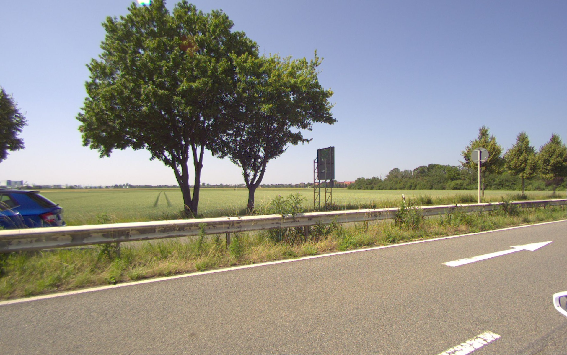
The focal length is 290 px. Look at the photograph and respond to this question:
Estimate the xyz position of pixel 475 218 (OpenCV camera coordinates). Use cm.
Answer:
(620, 122, 950)

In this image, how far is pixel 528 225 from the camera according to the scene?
394 inches

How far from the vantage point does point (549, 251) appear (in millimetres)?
6430

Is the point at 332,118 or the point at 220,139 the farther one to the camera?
the point at 332,118

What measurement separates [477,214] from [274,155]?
1420 centimetres

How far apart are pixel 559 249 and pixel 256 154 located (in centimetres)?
1809

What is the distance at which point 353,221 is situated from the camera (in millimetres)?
8100

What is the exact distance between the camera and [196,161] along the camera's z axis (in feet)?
66.5

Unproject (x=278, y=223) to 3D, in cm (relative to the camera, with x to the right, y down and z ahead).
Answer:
(-16, 94, 653)

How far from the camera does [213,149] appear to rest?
76.5 feet

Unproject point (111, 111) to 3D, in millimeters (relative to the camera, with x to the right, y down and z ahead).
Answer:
(-9904, -3723, 16566)

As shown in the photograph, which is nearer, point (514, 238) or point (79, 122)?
point (514, 238)

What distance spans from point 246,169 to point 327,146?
6155 mm

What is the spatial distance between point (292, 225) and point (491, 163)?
137 feet

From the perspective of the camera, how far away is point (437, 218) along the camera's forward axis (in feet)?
29.8

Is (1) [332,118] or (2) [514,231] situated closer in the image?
(2) [514,231]

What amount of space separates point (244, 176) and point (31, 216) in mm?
14276

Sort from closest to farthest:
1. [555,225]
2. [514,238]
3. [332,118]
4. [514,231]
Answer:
[514,238] < [514,231] < [555,225] < [332,118]

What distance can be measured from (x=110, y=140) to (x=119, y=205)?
10.7 metres

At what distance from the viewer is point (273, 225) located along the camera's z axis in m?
6.54

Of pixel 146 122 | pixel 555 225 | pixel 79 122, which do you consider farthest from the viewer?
pixel 146 122

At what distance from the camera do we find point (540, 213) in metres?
12.4

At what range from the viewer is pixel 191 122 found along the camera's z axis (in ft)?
61.2
